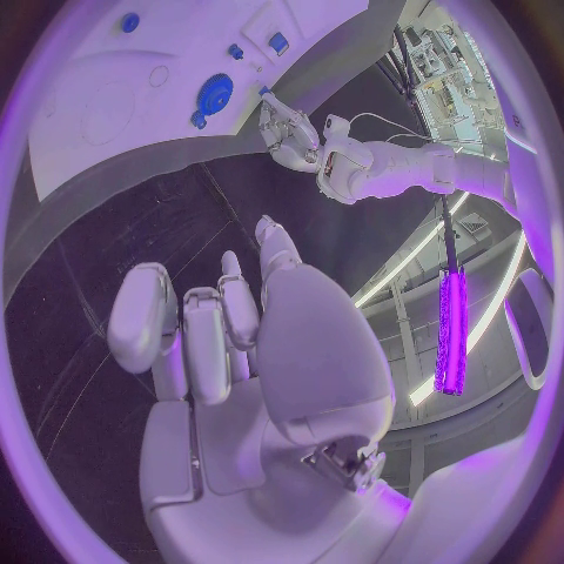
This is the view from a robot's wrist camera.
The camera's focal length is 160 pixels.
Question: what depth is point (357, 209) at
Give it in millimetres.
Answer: That's 1024 mm.

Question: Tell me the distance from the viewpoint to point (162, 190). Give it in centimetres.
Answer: Around 61.4 cm.

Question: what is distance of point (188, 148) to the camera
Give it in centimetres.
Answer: It's roughly 24.5 cm from the lens.

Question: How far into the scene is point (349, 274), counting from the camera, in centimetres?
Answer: The depth is 127.0 cm.

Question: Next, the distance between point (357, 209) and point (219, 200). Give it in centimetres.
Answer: Roughly 94.5 cm in a straight line.

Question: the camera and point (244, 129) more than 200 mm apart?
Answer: yep

